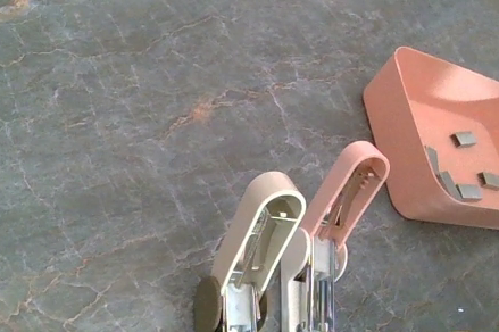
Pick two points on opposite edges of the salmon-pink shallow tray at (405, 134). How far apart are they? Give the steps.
Real size: about 14.3 cm
Opposite edges: (432, 56), (494, 229)
Size in the image = sqrt((494 - 432)^2 + (229 - 56)^2) = 184 px
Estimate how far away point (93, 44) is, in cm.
25.1
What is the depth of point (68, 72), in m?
0.235
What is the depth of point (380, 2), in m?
0.448
